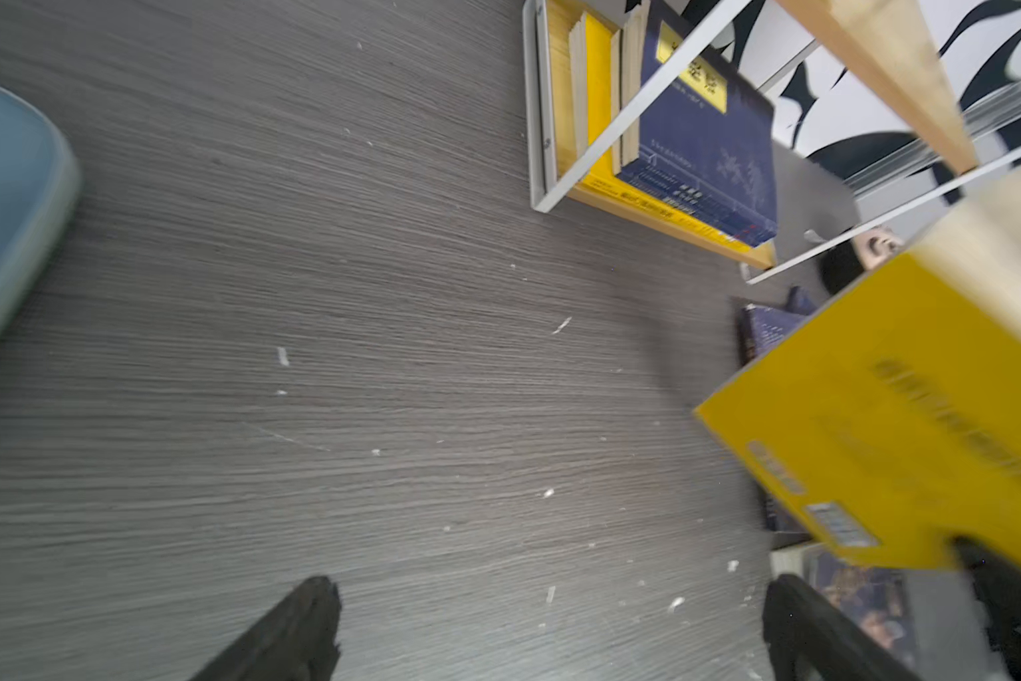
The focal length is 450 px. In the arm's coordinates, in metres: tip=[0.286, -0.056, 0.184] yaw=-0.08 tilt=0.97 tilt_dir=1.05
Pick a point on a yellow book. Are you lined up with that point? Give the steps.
Yellow book: pixel (964, 404)
Going straight down, the gripper lands at: (365, 568)
Error right in the picture ≈ 0.187 m
Error up in the picture ≈ 0.060 m
Picture right, in the arm's axes = (cos(yaw), sin(yaw)) = (cos(-0.08), sin(-0.08)) = (0.997, -0.080)
Picture up, in the arm's axes = (-sin(yaw), cos(yaw)) = (0.080, 0.997)
Move = error right × picture right + error up × picture up = 0.187 × (0.997, -0.080) + 0.060 × (0.080, 0.997) = (0.191, 0.045) m
Goal = tip + move = (0.286, -0.056) + (0.191, 0.045) = (0.477, -0.011) m
Length of the move = √(0.191² + 0.045²) = 0.196 m
Lined up (within 0.02 m)? 0.196 ≥ 0.02, so no
